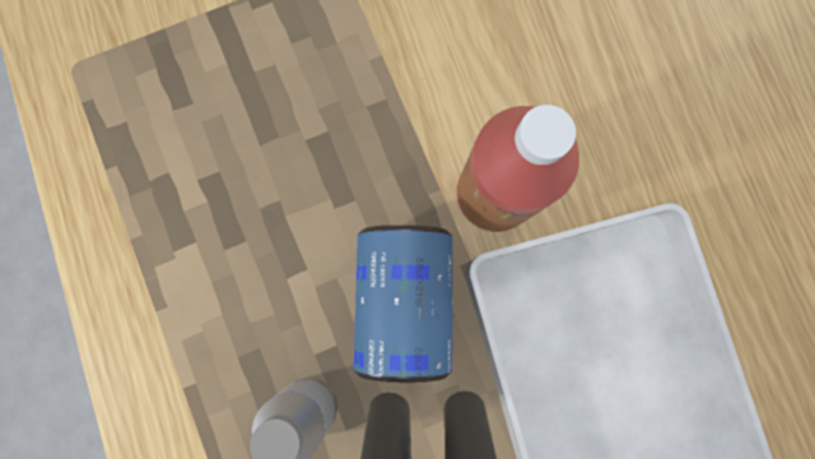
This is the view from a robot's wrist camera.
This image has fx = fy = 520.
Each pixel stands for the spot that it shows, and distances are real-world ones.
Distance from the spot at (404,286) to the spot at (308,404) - 10.2 centimeters
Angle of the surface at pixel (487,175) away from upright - 31°
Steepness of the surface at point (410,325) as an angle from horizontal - 8°
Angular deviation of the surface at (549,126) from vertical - 90°
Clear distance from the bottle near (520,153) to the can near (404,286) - 2.4 centimeters
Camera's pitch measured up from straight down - 7°
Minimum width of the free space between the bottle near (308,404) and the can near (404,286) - 3.0 centimeters
